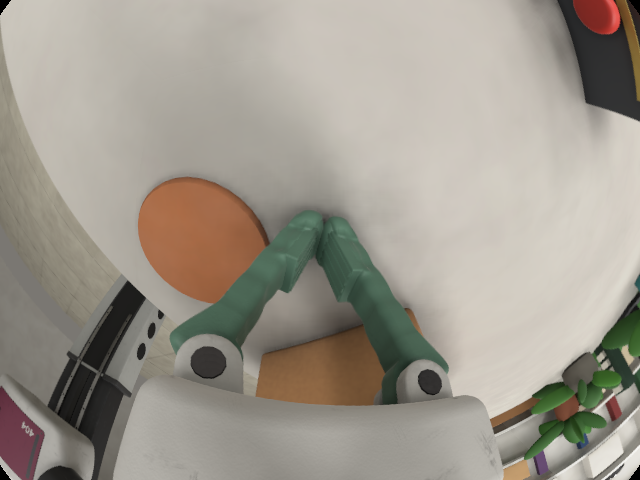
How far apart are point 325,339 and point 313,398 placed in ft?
0.17

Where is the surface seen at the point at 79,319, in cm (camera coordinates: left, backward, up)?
(326.9, -186.6, -108.0)

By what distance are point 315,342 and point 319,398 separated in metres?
0.05

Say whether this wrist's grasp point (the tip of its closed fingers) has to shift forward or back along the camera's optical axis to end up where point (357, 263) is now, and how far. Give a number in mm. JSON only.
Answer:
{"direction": "back", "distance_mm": 33}

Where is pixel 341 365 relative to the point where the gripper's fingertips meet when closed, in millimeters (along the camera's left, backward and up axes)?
(-17, -23, -97)

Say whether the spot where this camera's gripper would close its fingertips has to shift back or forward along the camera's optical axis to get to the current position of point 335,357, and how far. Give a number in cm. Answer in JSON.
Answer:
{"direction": "forward", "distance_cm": 3.2}

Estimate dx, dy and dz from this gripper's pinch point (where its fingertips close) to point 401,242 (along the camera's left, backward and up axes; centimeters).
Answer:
(-5.1, -0.4, -0.5)

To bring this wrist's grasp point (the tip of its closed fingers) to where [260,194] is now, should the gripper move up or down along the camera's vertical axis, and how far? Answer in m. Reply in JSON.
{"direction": "up", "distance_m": 0.021}

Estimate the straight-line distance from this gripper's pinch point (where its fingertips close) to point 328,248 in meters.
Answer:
0.02

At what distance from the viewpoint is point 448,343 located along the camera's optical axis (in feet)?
0.70

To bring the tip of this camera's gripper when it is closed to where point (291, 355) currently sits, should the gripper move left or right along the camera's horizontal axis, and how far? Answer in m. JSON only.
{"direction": "left", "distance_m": 0.025}

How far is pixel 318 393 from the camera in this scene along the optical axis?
14.8cm

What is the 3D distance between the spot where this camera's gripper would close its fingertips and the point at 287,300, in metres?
0.06

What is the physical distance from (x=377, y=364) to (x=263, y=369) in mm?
108

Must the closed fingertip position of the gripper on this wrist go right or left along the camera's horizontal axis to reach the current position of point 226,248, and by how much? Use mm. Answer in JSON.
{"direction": "left", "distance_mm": 56}

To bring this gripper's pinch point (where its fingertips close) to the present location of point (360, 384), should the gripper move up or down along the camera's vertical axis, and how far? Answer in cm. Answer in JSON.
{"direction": "down", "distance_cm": 10.3}

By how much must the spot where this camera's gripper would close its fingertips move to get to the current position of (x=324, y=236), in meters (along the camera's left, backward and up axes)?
(-0.003, 0.012, -0.002)

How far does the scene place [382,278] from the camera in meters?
0.10

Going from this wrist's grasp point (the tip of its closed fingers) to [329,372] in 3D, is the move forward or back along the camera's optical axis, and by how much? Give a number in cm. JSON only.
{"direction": "forward", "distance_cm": 2.3}

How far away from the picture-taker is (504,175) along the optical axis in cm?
11.2
